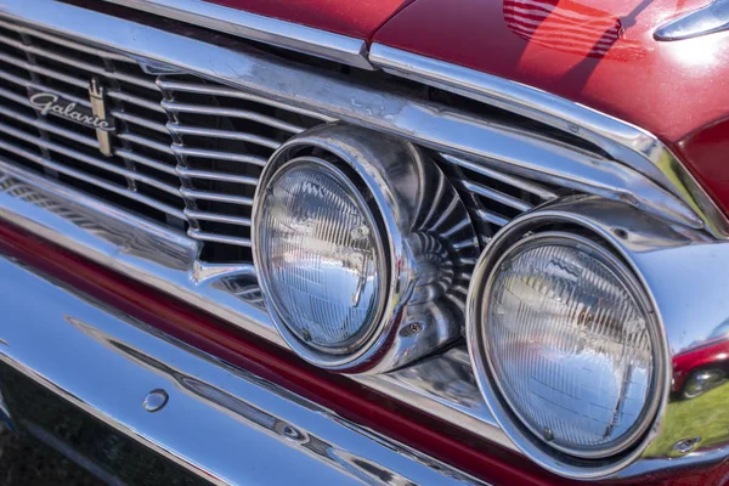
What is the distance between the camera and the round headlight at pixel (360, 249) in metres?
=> approx. 1.052 m
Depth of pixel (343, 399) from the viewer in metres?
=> approx. 1.138 m
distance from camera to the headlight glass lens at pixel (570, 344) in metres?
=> approx. 0.954 m
